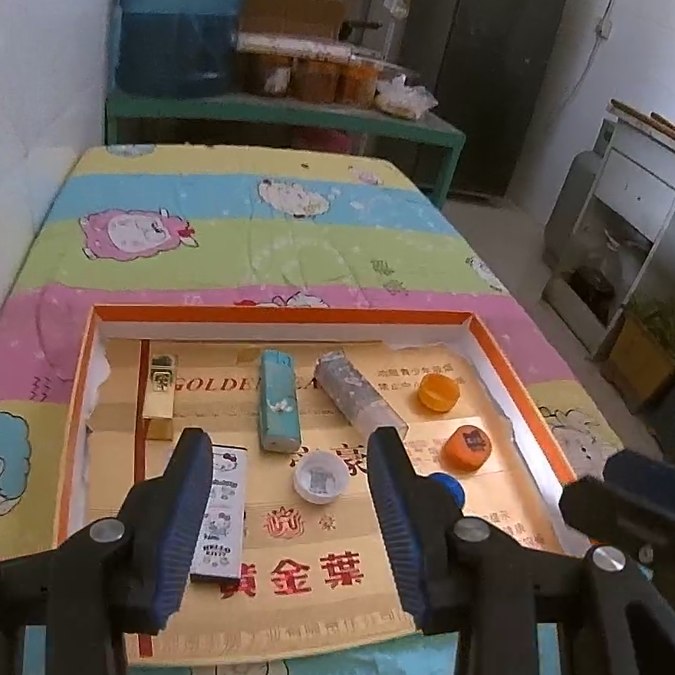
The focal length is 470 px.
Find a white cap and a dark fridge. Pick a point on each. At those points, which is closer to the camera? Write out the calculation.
White cap: pixel (320, 479), depth ~ 25.7 cm
Dark fridge: pixel (491, 36), depth ~ 164.3 cm
Depths: 25.7 < 164.3
Closer to the camera: white cap
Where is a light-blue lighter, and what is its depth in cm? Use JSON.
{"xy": [278, 408], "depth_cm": 28.3}
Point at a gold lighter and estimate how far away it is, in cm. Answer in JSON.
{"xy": [161, 396], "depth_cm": 26.8}
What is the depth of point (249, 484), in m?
0.25
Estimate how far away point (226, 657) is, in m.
0.17
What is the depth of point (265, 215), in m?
0.52
